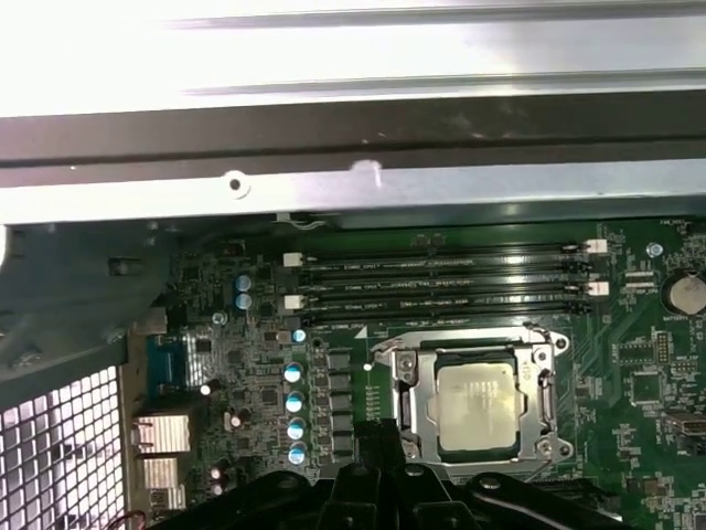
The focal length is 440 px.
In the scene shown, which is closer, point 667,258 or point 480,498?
point 480,498

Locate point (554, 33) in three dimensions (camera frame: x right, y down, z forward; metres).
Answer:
(0.118, -0.137, 0.251)

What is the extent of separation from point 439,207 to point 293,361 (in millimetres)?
164

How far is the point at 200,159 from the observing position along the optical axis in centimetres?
7.6

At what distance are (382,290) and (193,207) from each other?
6.12 inches

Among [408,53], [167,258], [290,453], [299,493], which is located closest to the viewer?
[299,493]

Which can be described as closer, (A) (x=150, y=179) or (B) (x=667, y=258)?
(A) (x=150, y=179)

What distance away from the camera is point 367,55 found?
0.819ft

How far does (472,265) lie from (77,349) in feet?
0.57

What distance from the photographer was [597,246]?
0.21m

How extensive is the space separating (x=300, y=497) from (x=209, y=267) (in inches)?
5.85

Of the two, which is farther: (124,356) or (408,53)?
(408,53)

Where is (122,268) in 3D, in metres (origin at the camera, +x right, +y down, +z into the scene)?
(-0.075, 0.000, 0.143)

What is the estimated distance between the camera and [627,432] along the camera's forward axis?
0.746 feet

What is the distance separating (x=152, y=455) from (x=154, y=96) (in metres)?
0.19

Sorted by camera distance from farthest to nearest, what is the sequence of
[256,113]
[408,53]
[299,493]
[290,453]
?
[408,53]
[290,453]
[299,493]
[256,113]

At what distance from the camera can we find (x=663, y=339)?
22.8 cm

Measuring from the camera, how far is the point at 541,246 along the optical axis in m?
0.22

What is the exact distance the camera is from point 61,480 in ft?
0.48

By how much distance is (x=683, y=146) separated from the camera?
7.7 cm

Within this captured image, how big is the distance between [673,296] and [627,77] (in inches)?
5.09

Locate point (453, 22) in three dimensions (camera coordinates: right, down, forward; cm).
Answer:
(5.9, -14.2, 25.0)

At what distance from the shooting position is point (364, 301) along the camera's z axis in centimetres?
22.4
